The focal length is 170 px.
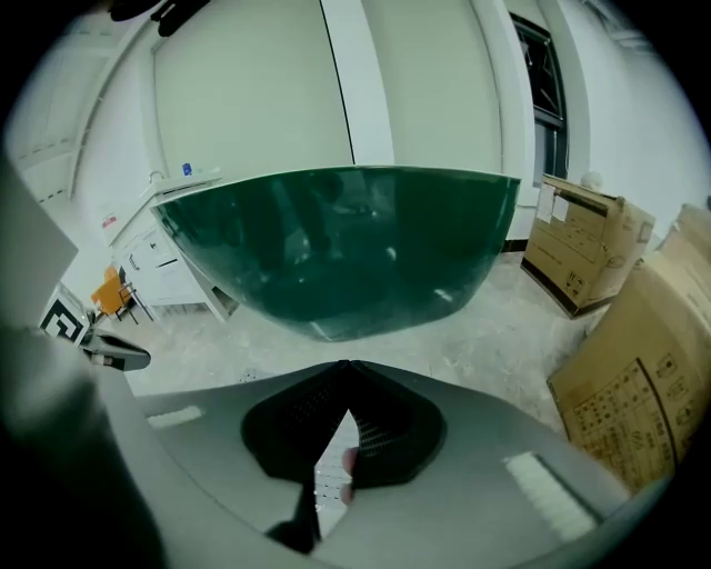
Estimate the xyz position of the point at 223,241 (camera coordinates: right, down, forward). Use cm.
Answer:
(-28.3, -8.7, 30.2)

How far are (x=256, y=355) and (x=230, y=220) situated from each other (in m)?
0.563

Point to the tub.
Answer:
(346, 246)

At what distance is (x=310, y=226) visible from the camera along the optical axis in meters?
0.290

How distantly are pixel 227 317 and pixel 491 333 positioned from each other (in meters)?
1.290

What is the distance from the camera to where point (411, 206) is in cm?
28.6

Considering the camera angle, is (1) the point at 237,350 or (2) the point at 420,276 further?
(1) the point at 237,350

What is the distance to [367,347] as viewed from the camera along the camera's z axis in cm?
57.9

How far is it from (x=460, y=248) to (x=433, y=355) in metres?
0.356

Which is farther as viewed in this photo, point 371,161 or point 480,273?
point 371,161

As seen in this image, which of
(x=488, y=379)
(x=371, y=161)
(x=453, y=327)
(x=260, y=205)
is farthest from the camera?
(x=371, y=161)

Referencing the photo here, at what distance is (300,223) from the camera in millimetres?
285

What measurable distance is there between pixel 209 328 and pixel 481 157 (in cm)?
196.1

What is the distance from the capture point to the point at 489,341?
492 mm

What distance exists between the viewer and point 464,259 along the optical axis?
0.400 meters

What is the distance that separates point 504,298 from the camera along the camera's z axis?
0.631m

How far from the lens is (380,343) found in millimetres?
583

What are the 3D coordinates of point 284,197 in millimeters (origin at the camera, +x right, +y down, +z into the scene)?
(-118, -142, 252)
